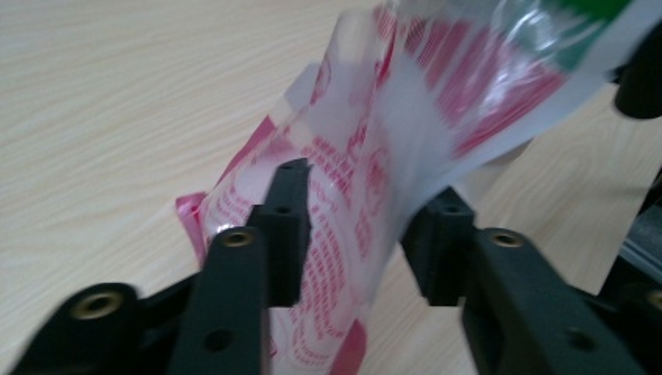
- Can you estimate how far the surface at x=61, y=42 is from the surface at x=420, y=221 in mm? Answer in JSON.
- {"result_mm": 383}
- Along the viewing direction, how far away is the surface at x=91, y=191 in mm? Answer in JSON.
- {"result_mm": 219}
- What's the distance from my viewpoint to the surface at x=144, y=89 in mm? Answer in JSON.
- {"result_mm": 289}
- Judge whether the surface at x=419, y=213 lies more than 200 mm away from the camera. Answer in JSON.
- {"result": false}
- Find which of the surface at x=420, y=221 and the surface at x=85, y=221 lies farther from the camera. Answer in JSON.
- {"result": "surface at x=85, y=221"}
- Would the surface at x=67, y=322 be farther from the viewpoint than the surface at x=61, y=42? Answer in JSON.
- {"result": false}
